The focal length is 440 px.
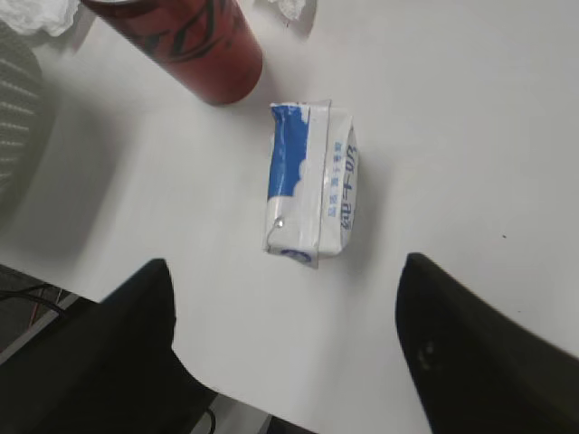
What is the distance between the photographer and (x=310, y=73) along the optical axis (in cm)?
29.3

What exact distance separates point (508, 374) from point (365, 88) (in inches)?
9.48

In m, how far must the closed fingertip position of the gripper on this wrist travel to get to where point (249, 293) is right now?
0.170

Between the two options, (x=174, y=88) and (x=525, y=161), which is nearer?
(x=525, y=161)

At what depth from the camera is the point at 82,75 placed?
1.034 feet

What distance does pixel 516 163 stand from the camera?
0.270m

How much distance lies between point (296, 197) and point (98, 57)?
214 millimetres

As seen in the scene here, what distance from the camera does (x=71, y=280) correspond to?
30.4 cm

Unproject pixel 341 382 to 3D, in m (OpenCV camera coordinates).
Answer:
(0.031, 0.111, 0.272)

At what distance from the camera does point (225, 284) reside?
0.945 ft

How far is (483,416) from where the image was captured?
0.250 feet

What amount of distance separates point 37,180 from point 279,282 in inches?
7.28

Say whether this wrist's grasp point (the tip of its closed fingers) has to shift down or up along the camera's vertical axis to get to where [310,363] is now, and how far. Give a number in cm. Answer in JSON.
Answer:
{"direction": "down", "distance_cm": 7.6}

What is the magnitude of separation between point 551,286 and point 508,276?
2.4cm

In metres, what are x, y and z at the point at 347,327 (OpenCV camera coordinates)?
(0.035, 0.079, 0.275)

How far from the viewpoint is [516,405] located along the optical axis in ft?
0.214

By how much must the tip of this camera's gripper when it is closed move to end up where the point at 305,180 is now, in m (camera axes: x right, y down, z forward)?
(0.007, -0.034, 0.066)

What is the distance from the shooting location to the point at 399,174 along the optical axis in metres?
0.279

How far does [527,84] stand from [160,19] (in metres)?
0.218

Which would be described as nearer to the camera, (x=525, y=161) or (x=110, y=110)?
(x=525, y=161)

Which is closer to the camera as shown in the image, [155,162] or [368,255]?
[368,255]

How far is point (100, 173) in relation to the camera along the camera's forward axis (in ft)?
1.006

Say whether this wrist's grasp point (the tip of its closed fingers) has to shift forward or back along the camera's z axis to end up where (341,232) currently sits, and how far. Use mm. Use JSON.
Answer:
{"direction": "forward", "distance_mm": 64}

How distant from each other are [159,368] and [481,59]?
0.261 meters

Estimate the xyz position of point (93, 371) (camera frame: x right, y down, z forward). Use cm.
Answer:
(-3.3, 2.9, 7.5)
